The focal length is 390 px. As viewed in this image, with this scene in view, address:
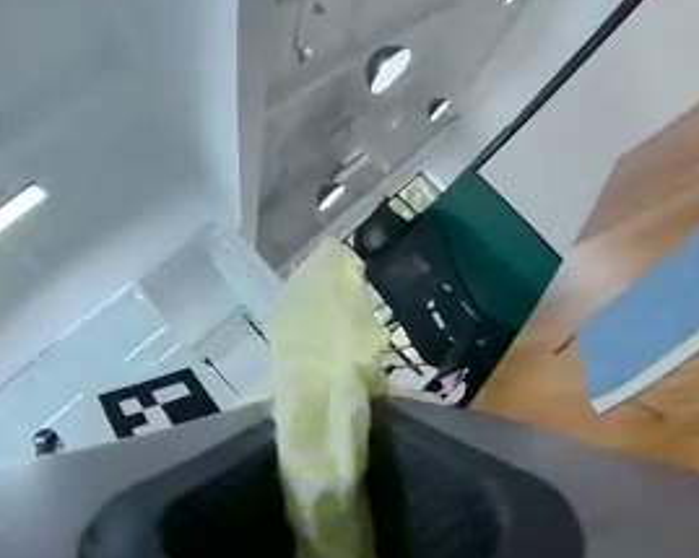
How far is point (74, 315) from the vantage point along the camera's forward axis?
144.11 inches

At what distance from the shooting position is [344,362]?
0.330ft

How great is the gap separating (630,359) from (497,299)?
121.9cm

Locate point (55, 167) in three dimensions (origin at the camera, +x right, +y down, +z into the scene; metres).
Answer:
(-2.586, -0.888, 2.857)

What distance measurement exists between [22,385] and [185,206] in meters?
2.721

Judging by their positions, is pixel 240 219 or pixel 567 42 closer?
pixel 240 219

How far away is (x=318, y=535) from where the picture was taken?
0.294 feet

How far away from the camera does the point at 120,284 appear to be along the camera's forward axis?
3767mm

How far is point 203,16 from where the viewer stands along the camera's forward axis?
167.4cm

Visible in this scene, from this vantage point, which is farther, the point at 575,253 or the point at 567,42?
the point at 567,42

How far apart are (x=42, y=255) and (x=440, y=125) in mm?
6126

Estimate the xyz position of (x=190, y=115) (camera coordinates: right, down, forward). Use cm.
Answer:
(-126.4, -126.4, 278.4)

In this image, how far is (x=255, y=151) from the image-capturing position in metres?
2.795

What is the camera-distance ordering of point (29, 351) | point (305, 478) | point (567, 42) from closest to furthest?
point (305, 478) < point (29, 351) < point (567, 42)

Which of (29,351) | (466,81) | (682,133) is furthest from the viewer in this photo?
(466,81)

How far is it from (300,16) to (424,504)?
4.239 m

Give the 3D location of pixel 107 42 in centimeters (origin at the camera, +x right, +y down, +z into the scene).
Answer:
(-193.2, -180.0, 243.0)

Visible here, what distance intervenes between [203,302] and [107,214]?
1513 millimetres

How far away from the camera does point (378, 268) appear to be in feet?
5.929

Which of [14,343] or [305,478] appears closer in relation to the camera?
[305,478]

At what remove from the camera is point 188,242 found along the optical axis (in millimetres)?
3938

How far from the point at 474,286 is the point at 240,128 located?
1793 millimetres

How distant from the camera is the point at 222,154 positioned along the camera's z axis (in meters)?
2.892
